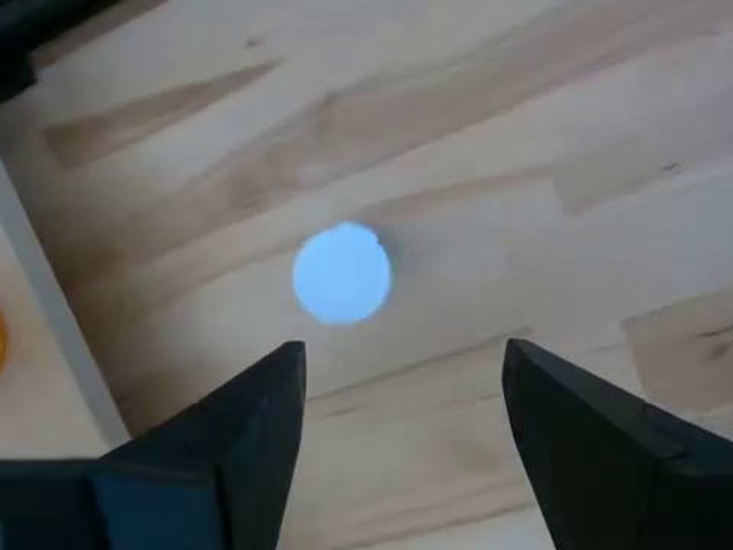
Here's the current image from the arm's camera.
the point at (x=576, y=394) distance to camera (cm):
7.7
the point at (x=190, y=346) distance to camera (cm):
21.4
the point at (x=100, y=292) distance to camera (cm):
21.6
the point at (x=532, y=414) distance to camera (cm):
9.0
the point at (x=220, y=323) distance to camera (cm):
21.0
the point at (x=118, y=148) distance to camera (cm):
20.6
